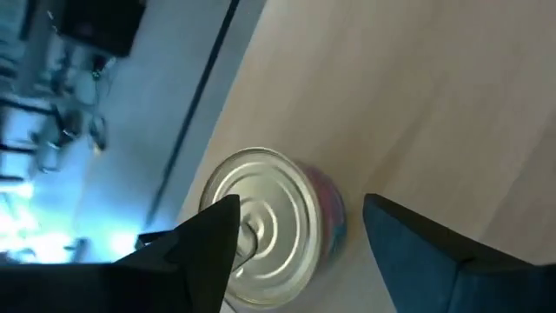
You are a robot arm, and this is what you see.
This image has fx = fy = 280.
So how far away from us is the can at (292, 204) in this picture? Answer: 5.6 inches.
